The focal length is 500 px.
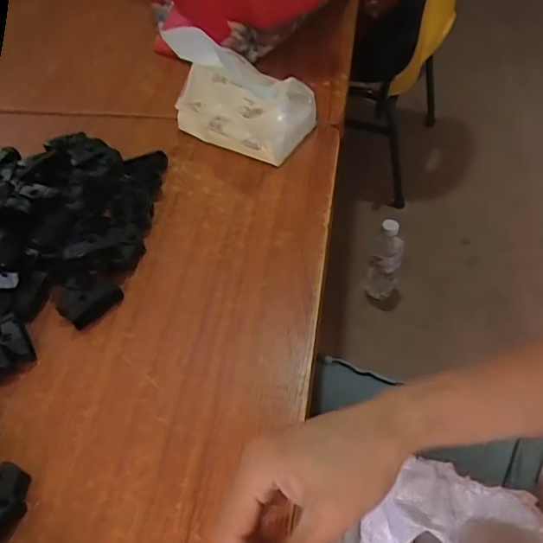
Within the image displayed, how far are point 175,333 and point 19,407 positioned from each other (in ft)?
0.413

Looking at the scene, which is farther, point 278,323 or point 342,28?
point 342,28

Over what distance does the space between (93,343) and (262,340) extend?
136 millimetres

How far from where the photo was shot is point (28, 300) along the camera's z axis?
0.428 metres

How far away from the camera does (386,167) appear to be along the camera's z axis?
121.9cm

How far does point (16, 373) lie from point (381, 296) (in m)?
0.854

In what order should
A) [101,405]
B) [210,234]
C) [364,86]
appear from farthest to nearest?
[364,86] > [210,234] > [101,405]

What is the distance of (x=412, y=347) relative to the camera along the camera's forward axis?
1022 millimetres

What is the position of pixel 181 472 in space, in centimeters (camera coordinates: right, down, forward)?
(-6.1, 13.5, 33.9)

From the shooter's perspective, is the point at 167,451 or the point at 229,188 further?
the point at 229,188

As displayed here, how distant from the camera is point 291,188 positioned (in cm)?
50.3

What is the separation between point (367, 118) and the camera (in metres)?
1.107

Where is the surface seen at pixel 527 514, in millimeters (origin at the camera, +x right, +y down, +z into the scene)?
(156, 148, 306)

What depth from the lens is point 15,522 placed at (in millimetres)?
326

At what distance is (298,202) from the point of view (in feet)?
1.612

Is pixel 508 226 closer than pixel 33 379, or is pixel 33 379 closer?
pixel 33 379

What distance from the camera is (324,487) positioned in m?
0.241

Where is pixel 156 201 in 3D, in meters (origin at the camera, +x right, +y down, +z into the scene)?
(-0.115, -0.069, 0.502)

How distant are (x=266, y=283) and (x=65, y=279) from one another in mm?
176

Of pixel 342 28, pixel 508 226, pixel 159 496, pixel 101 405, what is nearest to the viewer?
pixel 159 496

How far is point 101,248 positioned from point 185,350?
0.388 feet

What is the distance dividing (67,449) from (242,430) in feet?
0.408

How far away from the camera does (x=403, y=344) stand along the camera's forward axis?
1028 millimetres
